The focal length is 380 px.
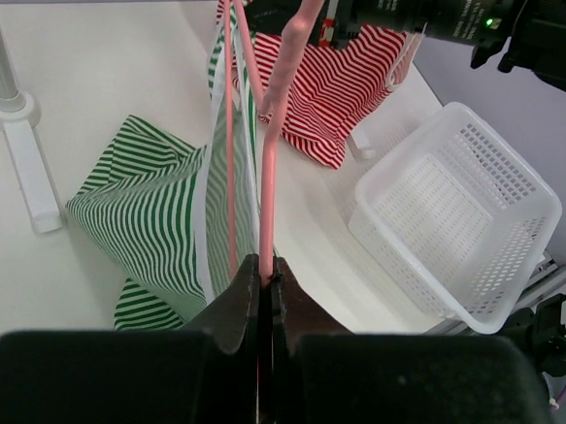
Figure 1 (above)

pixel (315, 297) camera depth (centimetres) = 9.8
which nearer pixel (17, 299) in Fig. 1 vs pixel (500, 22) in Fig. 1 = pixel (500, 22) in Fig. 1
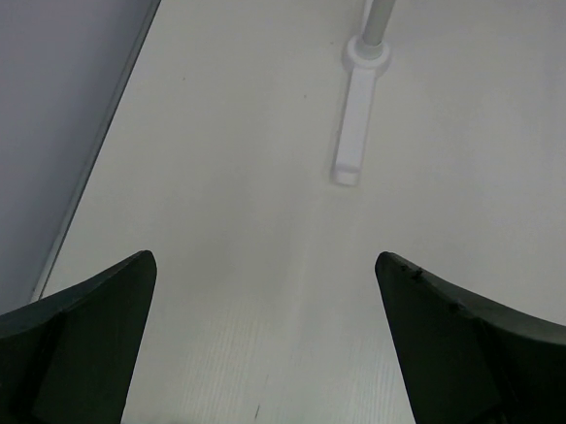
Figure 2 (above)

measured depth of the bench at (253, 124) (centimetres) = 49.0
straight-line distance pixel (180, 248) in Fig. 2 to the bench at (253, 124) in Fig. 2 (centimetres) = 18.3
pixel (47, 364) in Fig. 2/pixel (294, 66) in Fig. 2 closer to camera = pixel (47, 364) in Fig. 2
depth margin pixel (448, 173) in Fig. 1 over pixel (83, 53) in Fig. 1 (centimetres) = 16.1
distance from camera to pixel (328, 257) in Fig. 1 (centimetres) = 56.6
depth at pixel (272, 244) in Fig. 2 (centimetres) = 44.2
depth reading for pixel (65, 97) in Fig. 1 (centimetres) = 52.9
